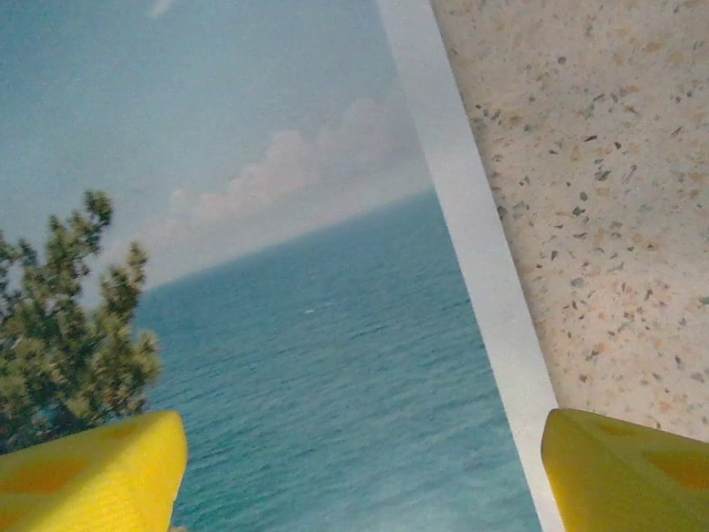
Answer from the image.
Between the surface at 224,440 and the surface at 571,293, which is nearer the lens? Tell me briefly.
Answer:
The surface at 571,293 is nearer the lens.
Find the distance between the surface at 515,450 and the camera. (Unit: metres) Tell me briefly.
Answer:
Its depth is about 0.141m.
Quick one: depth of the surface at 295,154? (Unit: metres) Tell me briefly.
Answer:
Roughly 0.154m from the viewpoint.
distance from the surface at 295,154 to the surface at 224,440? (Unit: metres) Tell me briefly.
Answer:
0.114m or so.
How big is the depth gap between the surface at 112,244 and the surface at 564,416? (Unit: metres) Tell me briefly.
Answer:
by 0.095m
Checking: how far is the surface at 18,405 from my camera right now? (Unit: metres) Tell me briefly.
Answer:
It's roughly 0.203m from the lens.
